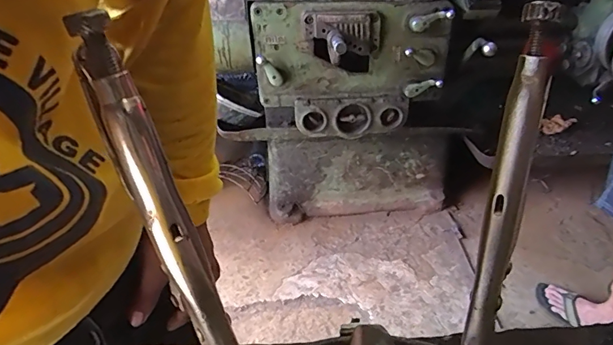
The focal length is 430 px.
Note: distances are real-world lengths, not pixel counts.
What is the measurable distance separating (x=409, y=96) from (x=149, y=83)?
38.47 inches

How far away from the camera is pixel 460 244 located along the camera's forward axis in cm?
143.0

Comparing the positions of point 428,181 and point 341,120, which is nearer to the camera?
point 341,120

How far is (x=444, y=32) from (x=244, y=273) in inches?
37.01

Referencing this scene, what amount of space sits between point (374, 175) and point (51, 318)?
1.344m

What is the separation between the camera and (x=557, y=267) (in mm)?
1324

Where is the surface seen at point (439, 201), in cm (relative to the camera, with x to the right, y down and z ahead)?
(50.5, 10.9, 155.9)

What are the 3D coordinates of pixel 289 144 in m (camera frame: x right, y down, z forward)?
(-0.050, -0.093, 1.459)

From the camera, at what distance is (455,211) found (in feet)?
5.129

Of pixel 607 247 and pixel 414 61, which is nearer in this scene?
pixel 414 61

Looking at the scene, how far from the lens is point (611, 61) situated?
107.1 cm

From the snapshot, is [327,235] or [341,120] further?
[327,235]

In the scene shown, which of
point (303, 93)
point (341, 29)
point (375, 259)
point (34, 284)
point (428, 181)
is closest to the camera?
point (34, 284)

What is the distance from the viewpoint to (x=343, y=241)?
149.7 centimetres

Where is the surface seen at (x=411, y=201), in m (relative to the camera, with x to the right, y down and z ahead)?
(0.397, 0.110, 1.564)

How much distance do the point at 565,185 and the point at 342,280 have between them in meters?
0.972

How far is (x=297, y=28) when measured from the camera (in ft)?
3.771

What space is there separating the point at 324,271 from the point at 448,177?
61.5cm

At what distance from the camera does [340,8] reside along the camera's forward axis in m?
1.130

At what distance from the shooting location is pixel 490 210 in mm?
184

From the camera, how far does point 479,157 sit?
144.1 centimetres

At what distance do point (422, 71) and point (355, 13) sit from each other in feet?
0.843

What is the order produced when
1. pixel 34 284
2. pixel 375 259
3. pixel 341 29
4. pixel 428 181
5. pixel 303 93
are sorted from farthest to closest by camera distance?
1. pixel 428 181
2. pixel 375 259
3. pixel 303 93
4. pixel 341 29
5. pixel 34 284
